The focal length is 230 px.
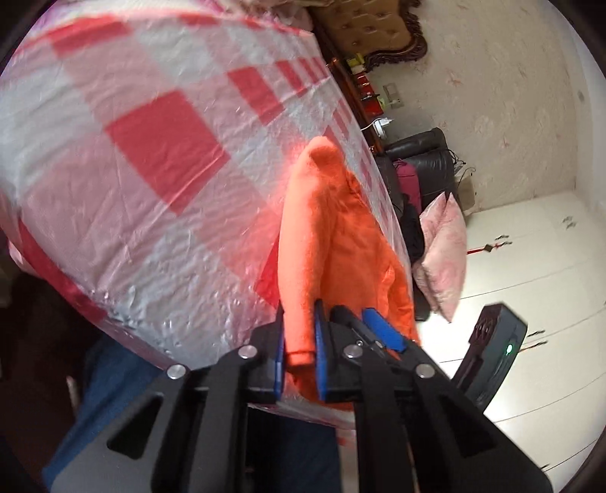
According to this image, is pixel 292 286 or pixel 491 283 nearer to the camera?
pixel 292 286

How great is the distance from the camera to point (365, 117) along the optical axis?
1.01 m

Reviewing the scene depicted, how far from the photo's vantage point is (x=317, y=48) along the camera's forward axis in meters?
0.42

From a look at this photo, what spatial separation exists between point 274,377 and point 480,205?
2.19 m

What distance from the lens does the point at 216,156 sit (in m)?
0.12

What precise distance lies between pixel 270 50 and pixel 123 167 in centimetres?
24.7

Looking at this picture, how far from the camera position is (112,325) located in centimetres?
6.4

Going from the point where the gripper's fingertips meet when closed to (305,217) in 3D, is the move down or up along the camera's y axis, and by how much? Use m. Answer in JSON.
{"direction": "up", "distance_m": 0.055}

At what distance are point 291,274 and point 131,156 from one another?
99 millimetres

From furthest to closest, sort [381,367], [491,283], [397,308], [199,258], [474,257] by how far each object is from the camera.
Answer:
[474,257]
[491,283]
[397,308]
[199,258]
[381,367]

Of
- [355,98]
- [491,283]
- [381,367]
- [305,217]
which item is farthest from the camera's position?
[491,283]

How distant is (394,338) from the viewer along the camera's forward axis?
0.14m

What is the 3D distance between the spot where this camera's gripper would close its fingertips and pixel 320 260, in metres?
0.03

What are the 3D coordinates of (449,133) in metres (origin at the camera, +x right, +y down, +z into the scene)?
(1.052, -0.827, 1.269)

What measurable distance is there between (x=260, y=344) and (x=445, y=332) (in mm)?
1413

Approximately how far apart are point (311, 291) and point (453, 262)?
119.9 cm

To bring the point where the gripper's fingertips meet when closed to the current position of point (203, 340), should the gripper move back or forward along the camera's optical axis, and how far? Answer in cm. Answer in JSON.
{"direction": "back", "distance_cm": 3.8}

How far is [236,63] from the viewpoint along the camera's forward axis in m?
0.15

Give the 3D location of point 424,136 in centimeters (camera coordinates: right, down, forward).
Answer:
(75.4, -69.6, 118.3)

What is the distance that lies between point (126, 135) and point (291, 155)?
0.14 m

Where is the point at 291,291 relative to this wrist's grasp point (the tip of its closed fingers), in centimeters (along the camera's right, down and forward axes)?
(-0.5, -1.3, -1.4)

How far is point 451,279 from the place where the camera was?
1048 millimetres

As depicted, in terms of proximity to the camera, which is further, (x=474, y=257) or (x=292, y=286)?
(x=474, y=257)

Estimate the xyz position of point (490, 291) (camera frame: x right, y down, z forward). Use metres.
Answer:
(1.184, 0.267, 1.095)

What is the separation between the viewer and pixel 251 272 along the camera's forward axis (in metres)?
0.13

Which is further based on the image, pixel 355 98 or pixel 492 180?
pixel 492 180

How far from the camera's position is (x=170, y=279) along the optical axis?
86 millimetres
